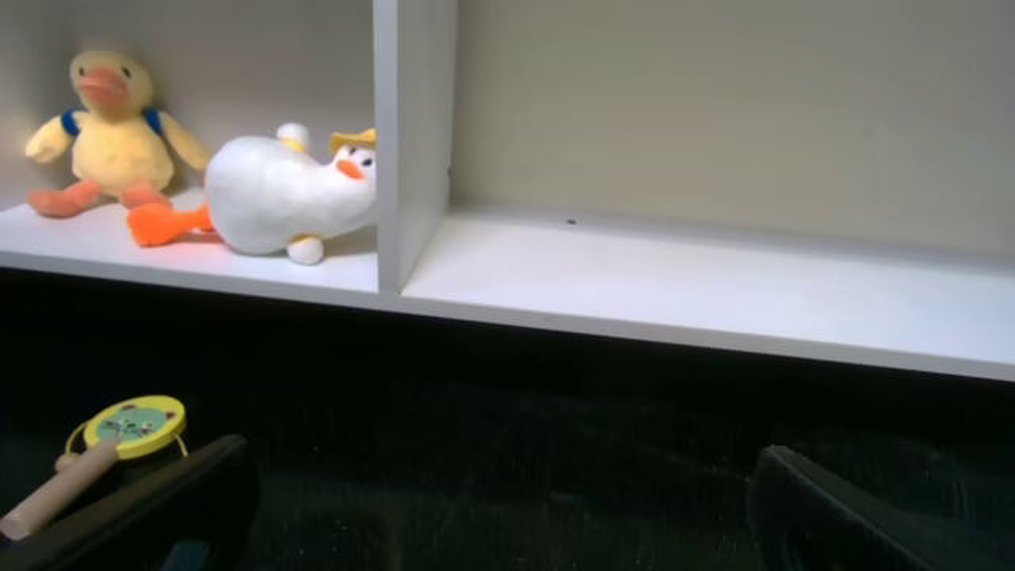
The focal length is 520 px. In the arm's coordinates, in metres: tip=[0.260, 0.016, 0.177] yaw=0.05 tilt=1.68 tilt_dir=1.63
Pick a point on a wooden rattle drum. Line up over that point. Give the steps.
Wooden rattle drum: pixel (138, 425)
Going straight down, the gripper lands: below the picture
Offset right in the picture ~ -0.215 m
Offset up in the picture ~ 0.138 m
Picture right, in the arm's axes = (cos(yaw), sin(yaw)) = (cos(0.05), sin(0.05)) = (0.999, 0.050)
Picture up, in the arm's axes = (-sin(yaw), cos(yaw)) = (-0.050, 0.999)
Move = offset right * picture right + offset up * picture up = -0.215 * (0.999, 0.050) + 0.138 * (-0.050, 0.999) = (-0.222, 0.127) m
Target = tip + move = (0.260, 0.016) + (-0.222, 0.127) = (0.038, 0.143) m
Length of the move = sqrt((-0.222)**2 + 0.127**2) = 0.256 m
Already lined up (within 0.02 m)? 0.256 >= 0.02, so no
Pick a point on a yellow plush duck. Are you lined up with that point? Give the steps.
Yellow plush duck: pixel (118, 129)
Going straight down, the gripper lands: below the picture
Offset right in the picture ~ -0.309 m
Offset up in the picture ~ 0.300 m
Picture right, in the arm's axes = (cos(yaw), sin(yaw)) = (cos(0.05), sin(0.05)) = (0.999, 0.050)
Picture up, in the arm's axes = (-sin(yaw), cos(yaw)) = (-0.050, 0.999)
Move = offset right * picture right + offset up * picture up = -0.309 * (0.999, 0.050) + 0.300 * (-0.050, 0.999) = (-0.324, 0.284) m
Target = tip + move = (0.260, 0.016) + (-0.324, 0.284) = (-0.064, 0.300) m
Length of the move = sqrt((-0.324)**2 + 0.284**2) = 0.431 m
Lined up (within 0.02 m)? 0.431 >= 0.02, so no
